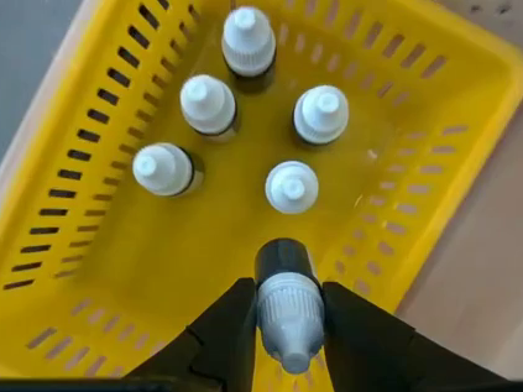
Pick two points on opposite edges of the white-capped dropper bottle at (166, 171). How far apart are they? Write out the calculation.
Real size ≈ 1.7 cm
Edge pixels: (156, 193), (178, 147)
Size in pixels = √((178 - 156)² + (193 - 147)²) = 51 px
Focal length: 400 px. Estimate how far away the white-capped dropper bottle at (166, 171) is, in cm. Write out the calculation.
Depth = focal length · real size / size in pixels = 400 · 1.7 / 51 = 13.3 cm
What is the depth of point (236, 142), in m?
0.17
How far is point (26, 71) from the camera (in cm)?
100.4
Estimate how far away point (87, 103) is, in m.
0.12
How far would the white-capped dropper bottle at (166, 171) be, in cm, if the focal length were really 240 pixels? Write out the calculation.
Depth = focal length · real size / size in pixels = 240 · 1.7 / 51 = 8.0 cm
